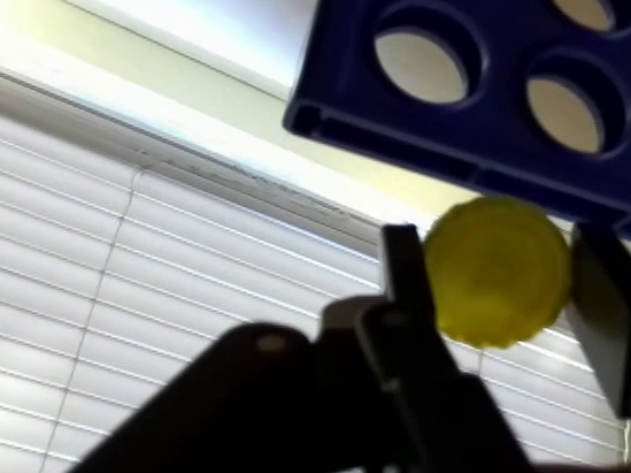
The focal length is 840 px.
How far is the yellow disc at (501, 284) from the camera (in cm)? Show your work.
True size ≈ 2.8 cm
Endpoints: (486, 196), (512, 346)
Apparent size = √((512 − 486)² + (346 − 196)²) = 152 px
Depth = focal length × true size / apparent size = 840 × 2.8 / 152 = 15.5 cm
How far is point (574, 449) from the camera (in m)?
0.744
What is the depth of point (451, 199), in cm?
78.2
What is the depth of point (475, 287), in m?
0.155
